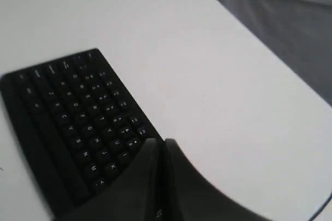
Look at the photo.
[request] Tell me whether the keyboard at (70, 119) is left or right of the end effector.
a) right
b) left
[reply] b
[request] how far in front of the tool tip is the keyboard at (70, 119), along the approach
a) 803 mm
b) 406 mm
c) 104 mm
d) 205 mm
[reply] d
